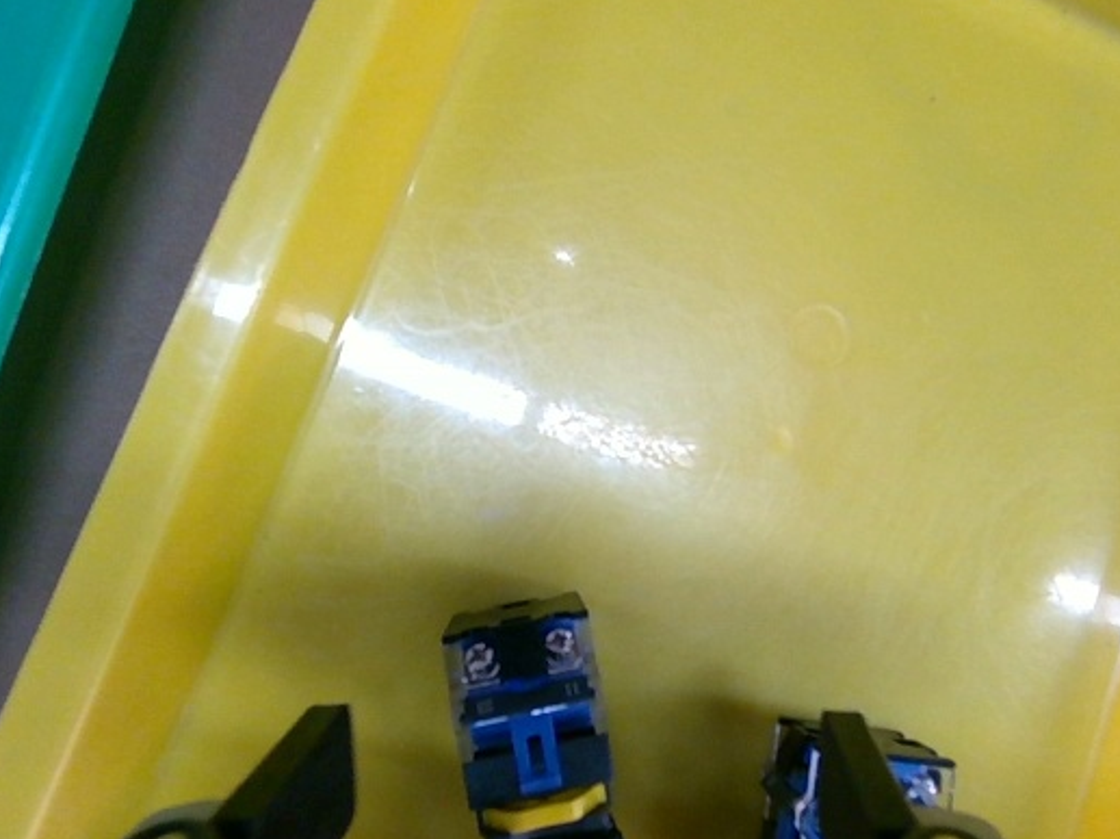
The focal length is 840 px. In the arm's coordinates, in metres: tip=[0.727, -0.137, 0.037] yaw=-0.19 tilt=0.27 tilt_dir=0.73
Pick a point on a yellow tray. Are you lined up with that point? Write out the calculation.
Yellow tray: at (824, 287)
Going straight down, the gripper lands at: (593, 735)
Gap right in the image ≈ 0.064 m
Gap up in the image ≈ 0.100 m
Image right, in the arm's axes = (cos(yaw), sin(yaw)) = (cos(-0.19), sin(-0.19)) = (0.982, -0.189)
Image up, in the arm's axes = (-sin(yaw), cos(yaw)) = (0.189, 0.982)
Move = gap right × image right + gap up × image up = 0.064 × (0.982, -0.189) + 0.100 × (0.189, 0.982) = (0.082, 0.086) m
Target = tip + move = (0.727, -0.137) + (0.082, 0.086) = (0.809, -0.051) m
Length of the move = √(0.082² + 0.086²) = 0.119 m
Lined up (within 0.02 m)? 0.119 ≥ 0.02, so no
